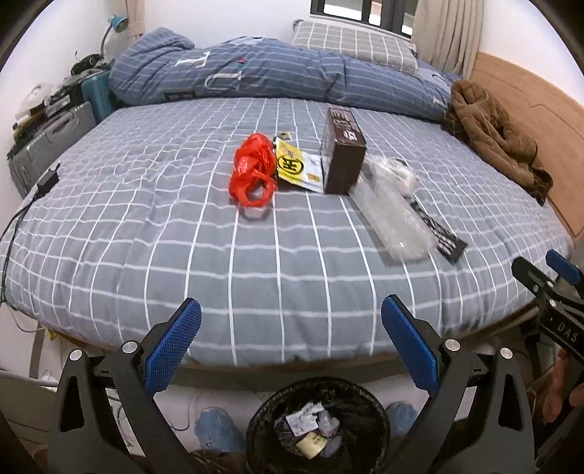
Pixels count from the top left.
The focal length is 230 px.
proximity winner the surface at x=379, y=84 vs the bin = bin
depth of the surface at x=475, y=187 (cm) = 41.5
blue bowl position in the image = not in view
